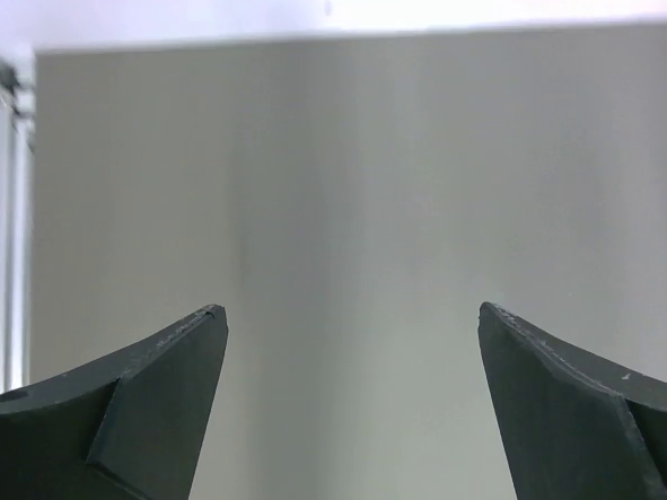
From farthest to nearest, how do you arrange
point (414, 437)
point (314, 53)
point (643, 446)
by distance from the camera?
point (314, 53) → point (414, 437) → point (643, 446)

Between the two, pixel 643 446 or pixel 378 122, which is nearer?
pixel 643 446

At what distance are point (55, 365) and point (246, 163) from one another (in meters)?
0.25

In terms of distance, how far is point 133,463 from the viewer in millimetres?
88

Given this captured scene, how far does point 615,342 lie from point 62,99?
575mm

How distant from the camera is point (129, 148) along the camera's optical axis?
1.405 feet

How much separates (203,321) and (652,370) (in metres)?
0.43

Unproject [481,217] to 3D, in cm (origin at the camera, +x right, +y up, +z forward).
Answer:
(13.9, 3.1, 41.0)

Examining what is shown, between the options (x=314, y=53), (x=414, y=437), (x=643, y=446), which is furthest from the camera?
(x=314, y=53)

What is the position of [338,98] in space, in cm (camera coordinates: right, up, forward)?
(0.5, 14.6, 42.8)

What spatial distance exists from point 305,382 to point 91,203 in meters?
0.26

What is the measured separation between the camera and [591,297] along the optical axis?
0.40 meters

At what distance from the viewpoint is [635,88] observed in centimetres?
42.1

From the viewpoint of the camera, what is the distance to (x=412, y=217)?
41.2 centimetres

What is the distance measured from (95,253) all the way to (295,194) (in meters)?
0.20

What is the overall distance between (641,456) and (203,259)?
0.39 meters

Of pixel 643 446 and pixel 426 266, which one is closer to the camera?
pixel 643 446

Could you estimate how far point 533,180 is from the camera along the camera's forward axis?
0.41 metres

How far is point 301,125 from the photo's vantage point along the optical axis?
1.396 ft

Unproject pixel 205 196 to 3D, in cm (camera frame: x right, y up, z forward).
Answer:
(-12.0, 5.0, 42.0)

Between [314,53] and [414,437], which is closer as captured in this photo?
[414,437]

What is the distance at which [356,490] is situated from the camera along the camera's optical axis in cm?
38.3

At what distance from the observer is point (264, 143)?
424 millimetres
